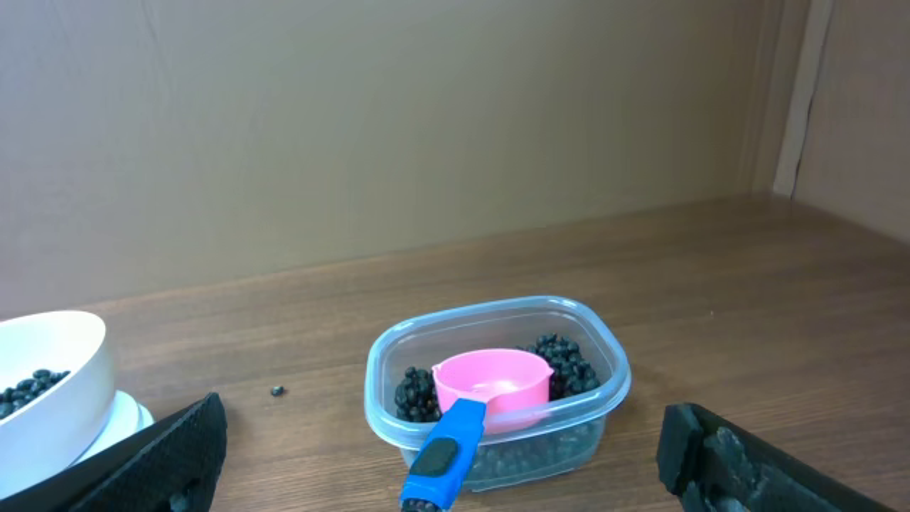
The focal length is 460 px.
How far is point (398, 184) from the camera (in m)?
0.599
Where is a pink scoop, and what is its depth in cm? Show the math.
Position in the image: (498, 377)
Edge pixels: (437, 392), (550, 369)
Apparent span = sqrt((550 - 437)**2 + (392 - 369)**2) = 115 px
Actual span ~ 7.1 cm
Distance from the camera = focal length * actual span / apparent span = 460 * 7.1 / 115 = 28.4 cm
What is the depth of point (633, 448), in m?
0.302
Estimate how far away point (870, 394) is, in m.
0.317
